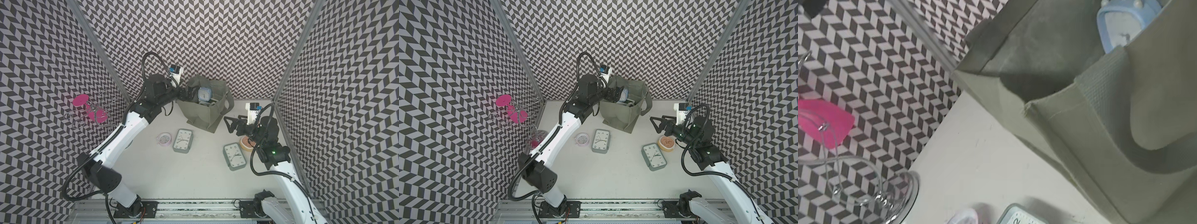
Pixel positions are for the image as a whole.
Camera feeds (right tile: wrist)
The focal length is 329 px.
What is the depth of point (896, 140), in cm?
88.1
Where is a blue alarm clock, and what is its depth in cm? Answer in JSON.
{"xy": [1126, 26], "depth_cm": 38.8}
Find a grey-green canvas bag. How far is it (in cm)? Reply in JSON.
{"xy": [1182, 72], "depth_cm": 24.6}
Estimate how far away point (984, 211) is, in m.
0.554
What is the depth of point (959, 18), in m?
0.799
